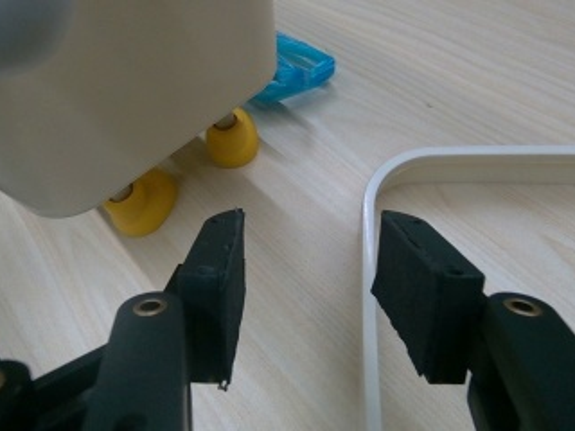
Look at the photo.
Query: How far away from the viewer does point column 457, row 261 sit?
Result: 0.078 m
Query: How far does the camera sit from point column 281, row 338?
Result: 0.198 m
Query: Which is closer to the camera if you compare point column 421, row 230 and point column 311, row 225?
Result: point column 421, row 230
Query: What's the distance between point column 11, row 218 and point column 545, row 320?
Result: 0.295 m
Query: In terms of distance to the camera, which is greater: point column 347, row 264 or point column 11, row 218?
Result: point column 11, row 218
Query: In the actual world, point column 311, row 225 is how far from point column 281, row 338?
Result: 0.068 m
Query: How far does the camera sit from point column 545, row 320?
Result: 0.066 m
